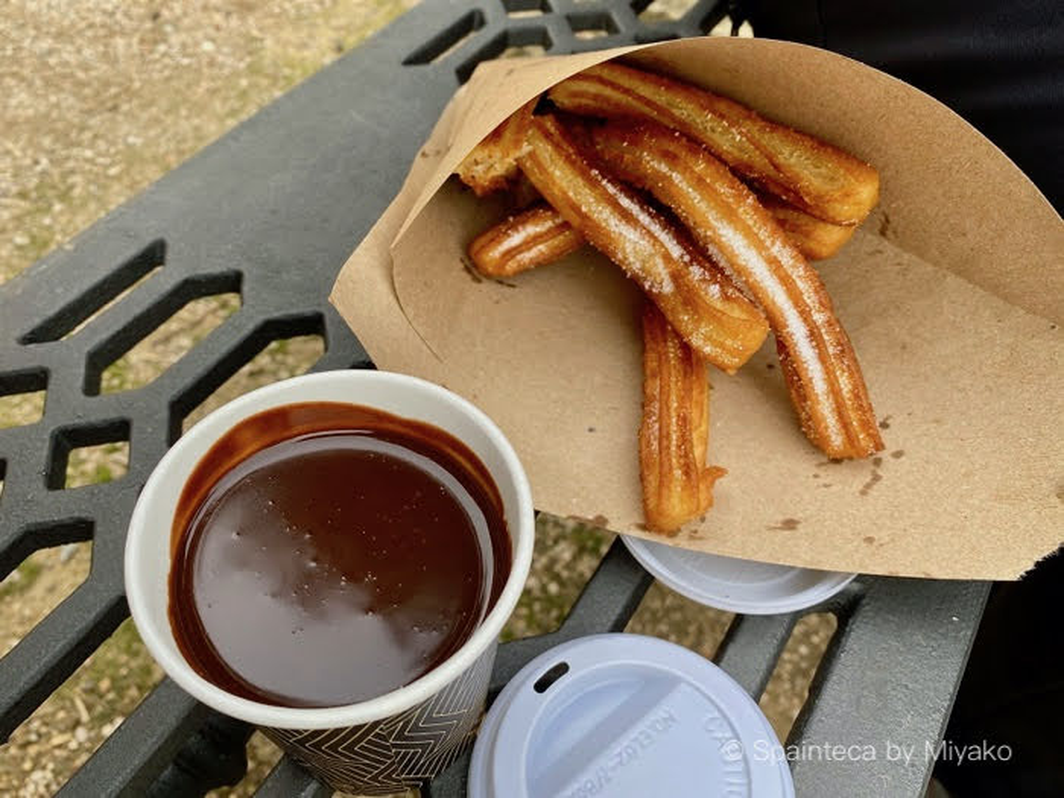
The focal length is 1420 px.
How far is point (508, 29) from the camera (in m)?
0.496
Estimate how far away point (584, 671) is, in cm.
34.3
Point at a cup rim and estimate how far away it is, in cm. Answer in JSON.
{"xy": [348, 710], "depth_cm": 27.3}
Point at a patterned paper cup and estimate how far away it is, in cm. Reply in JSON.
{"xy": [380, 721], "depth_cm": 29.0}
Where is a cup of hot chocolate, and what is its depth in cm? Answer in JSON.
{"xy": [338, 569], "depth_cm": 30.3}
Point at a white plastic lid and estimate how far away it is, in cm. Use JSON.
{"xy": [625, 728], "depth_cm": 33.2}
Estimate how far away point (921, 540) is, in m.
0.357
